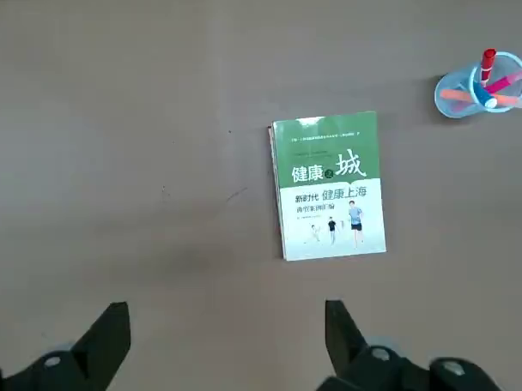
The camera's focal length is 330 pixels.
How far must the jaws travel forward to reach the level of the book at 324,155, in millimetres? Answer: 412 millimetres
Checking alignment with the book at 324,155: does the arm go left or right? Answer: Right
